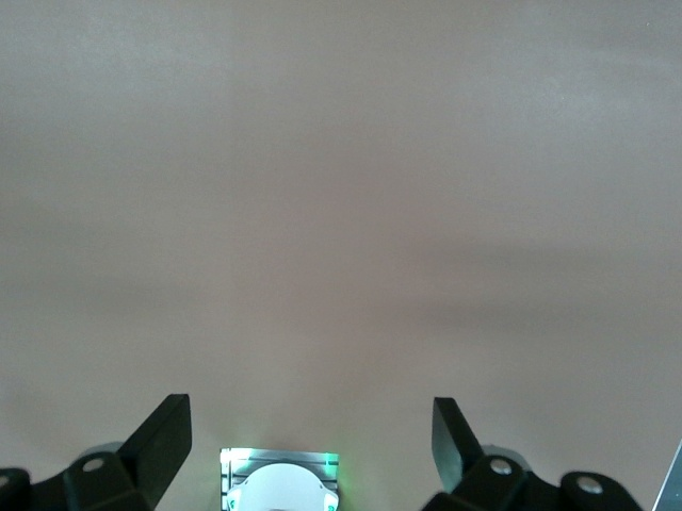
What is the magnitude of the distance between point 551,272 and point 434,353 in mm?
209

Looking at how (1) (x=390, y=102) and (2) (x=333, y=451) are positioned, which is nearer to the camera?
(1) (x=390, y=102)

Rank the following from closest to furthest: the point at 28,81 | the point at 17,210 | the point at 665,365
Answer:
the point at 28,81, the point at 17,210, the point at 665,365

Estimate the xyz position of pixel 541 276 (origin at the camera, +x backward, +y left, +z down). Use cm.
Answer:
(-59.8, -28.8, 2.8)

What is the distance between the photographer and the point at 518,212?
0.57m

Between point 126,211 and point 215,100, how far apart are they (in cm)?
19.4

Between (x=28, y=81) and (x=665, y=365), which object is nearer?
(x=28, y=81)

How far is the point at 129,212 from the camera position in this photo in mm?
556

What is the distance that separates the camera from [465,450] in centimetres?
11.4

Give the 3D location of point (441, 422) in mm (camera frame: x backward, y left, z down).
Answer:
(-133, -32, 53)

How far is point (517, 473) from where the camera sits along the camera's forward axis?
102 mm

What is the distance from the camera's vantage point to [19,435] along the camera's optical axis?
65.1cm

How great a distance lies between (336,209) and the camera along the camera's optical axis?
0.56 m

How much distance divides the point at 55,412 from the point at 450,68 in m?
0.77

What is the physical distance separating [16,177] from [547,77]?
2.305 feet

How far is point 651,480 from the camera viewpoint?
2.322 ft

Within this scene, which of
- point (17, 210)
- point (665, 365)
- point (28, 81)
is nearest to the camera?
point (28, 81)

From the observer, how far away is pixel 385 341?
2.035 ft

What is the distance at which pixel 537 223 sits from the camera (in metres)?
0.57

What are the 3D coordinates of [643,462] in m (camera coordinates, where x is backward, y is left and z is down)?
(-0.696, -0.510, 0.350)

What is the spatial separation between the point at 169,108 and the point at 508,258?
50.0cm

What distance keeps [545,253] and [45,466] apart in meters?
0.86

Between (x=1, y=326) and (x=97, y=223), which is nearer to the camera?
(x=97, y=223)
